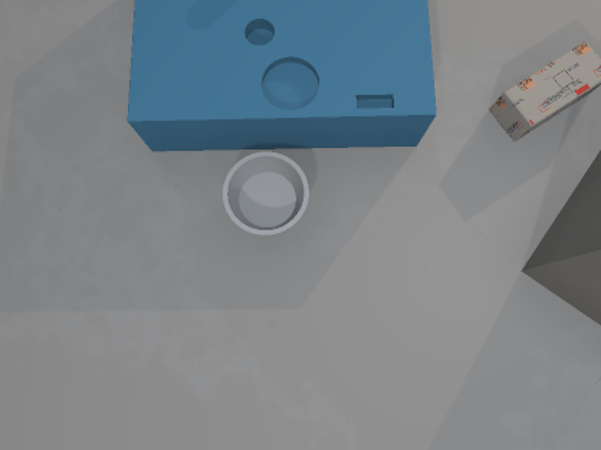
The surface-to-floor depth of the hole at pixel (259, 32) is 0.012 m.
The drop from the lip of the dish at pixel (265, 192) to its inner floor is 0.019 m.
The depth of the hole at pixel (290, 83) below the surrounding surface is 0.007 m.
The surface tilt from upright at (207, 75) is 90°.
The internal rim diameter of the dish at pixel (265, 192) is 0.055 m.
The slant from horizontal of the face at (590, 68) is 0°.
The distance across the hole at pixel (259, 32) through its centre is 0.021 m.
